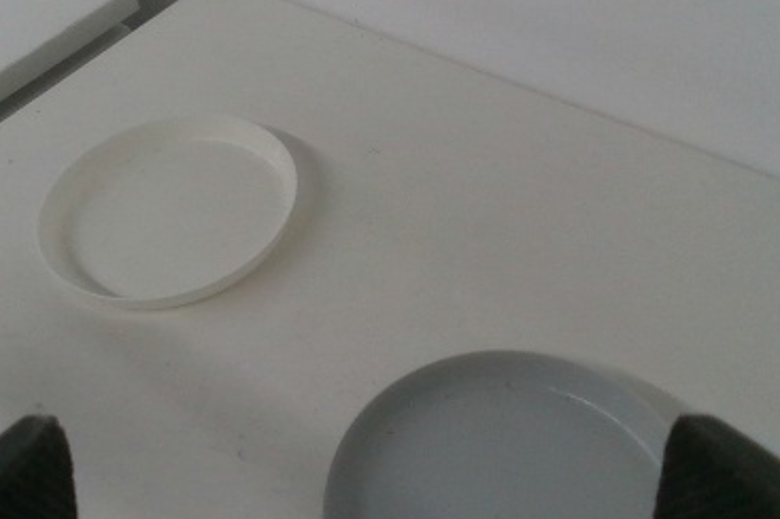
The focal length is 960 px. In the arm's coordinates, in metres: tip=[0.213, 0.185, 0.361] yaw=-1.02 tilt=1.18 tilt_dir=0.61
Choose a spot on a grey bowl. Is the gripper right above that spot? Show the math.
Grey bowl: pixel (528, 490)
Where the gripper would land: below the image
Gap right in the image ~ 0.057 m
Gap up in the image ~ 0.211 m
Image right, in the arm's axes = (cos(yaw), sin(yaw)) = (cos(-1.02), sin(-1.02)) = (0.523, -0.852)
Image up, in the arm's axes = (-sin(yaw), cos(yaw)) = (0.852, 0.523)
Move = gap right * image right + gap up * image up = 0.057 * (0.523, -0.852) + 0.211 * (0.852, 0.523) = (0.210, 0.062) m
Goal = tip + move = (0.213, 0.185) + (0.210, 0.062) = (0.423, 0.247) m
Distance to move = sqrt(0.210**2 + 0.062**2) = 0.219 m
Lined up (within 0.02 m)? 0.219 >= 0.02, so no
